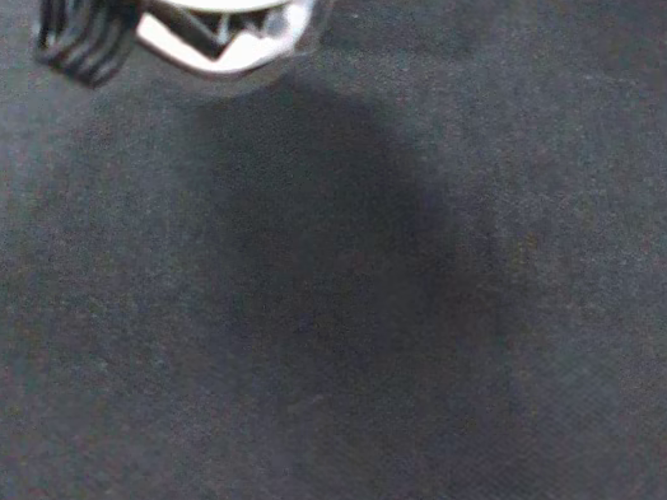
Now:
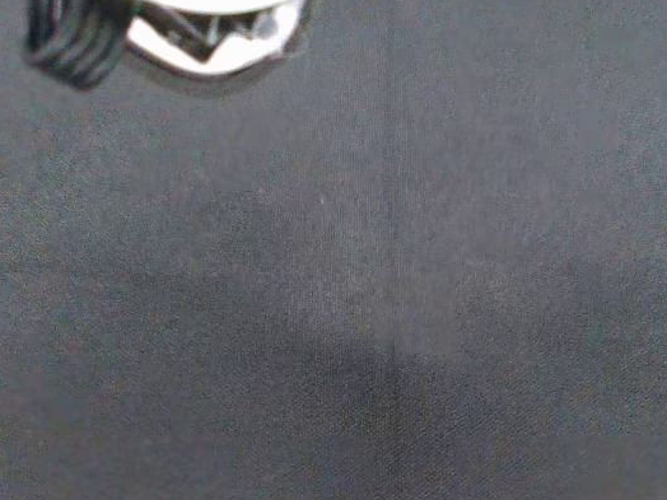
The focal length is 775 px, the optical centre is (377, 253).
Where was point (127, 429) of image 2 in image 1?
[67, 345]
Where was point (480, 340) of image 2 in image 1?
[608, 184]
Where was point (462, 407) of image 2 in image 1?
[592, 283]
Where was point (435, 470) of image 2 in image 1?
[560, 378]
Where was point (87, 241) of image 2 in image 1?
[2, 84]
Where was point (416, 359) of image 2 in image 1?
[512, 218]
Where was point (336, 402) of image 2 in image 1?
[392, 288]
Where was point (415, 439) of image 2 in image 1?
[522, 334]
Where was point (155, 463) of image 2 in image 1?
[112, 394]
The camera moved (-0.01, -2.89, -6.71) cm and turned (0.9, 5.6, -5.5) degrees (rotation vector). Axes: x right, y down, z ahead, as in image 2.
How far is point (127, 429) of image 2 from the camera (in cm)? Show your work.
In image 1: (67, 345)
Lens distortion: small
Corrected for the turn = (67, 345) rotated by (-0.9, -5.6, 5.5) degrees = (-34, 327)
Disparity in x = -34 - 127 = -161 px
Pixels from centre = -34 - 377 = -411 px
Depth = (focal length * move right - pixels from centre * move ahead) / disparity = (775 * (-0.01) - (-411) * (-6.71)) / (-161) = (-7.75 - 2757.81) / (-161) = -2765.56 / (-161) = 17.2 cm
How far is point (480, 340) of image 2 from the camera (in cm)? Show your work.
In image 1: (608, 184)
Lens distortion: small
Corrected for the turn = (608, 184) rotated by (-0.9, -5.6, 5.5) degrees = (532, 216)
Disparity in y = 216 - 340 = -124 px
Pixels from centre = 216 - 253 = -37 px
Depth = (focal length * move down - pixels from centre * move ahead) / disparity = (775 * (-2.89) - (-37) * (-6.71)) / (-124) = (-2239.75 - 248.27) / (-124) = -2488.02 / (-124) = 20.1 cm
